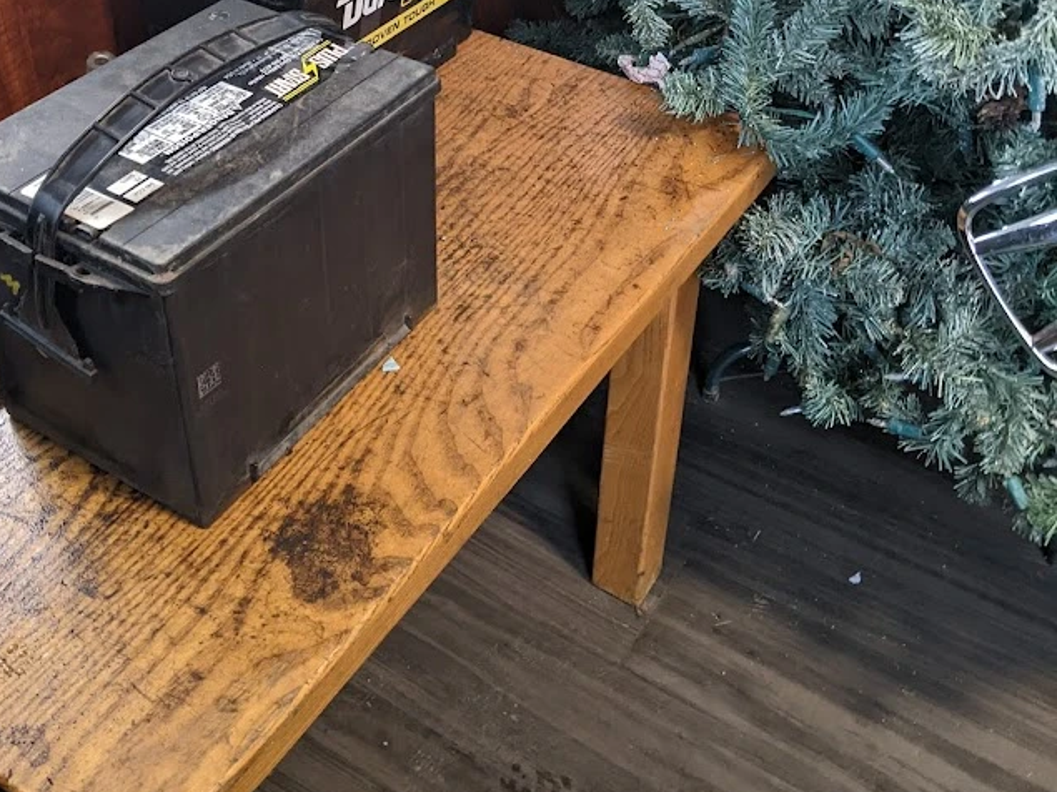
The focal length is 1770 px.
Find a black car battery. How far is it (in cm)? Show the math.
Location: (202, 245)
Opposite edges: (12, 415), (406, 60)
Size in the image = sqrt((406 - 12)^2 + (415 - 60)^2) = 530 px
Real size ≈ 30.4 cm
Distance = focal length * real size / size in the image = 1770 * 30.4 / 530 = 101.5 cm
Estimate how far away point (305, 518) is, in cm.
103.8
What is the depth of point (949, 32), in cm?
116.4
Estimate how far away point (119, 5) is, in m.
1.32
